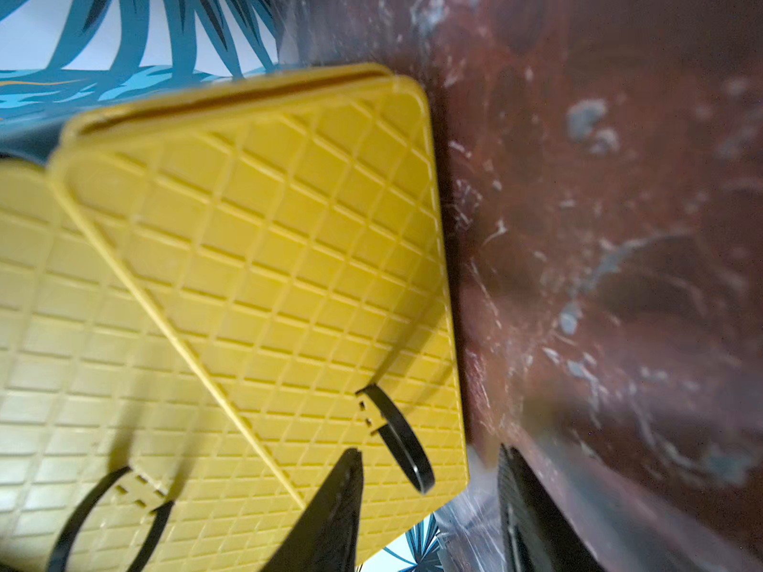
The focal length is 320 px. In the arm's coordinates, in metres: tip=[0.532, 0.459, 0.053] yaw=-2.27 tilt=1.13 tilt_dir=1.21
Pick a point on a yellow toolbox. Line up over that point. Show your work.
Yellow toolbox: at (223, 284)
Going straight down, the gripper lands at: (430, 463)
Error right in the image ≈ -0.041 m
Error up in the image ≈ 0.049 m
Image right, in the arm's axes = (cos(yaw), sin(yaw)) = (cos(-2.27), sin(-2.27)) = (-0.644, -0.765)
Image up, in the arm's axes = (-sin(yaw), cos(yaw)) = (0.765, -0.644)
Move = error right × image right + error up × image up = -0.041 × (-0.644, -0.765) + 0.049 × (0.765, -0.644) = (0.064, 0.000) m
Target = tip + move = (0.532, 0.459) + (0.064, 0.000) = (0.596, 0.459) m
Length of the move = √(0.064² + 0.000²) = 0.064 m
Lined up to begin with (within 0.02 m)? 0.064 ≥ 0.02, so no
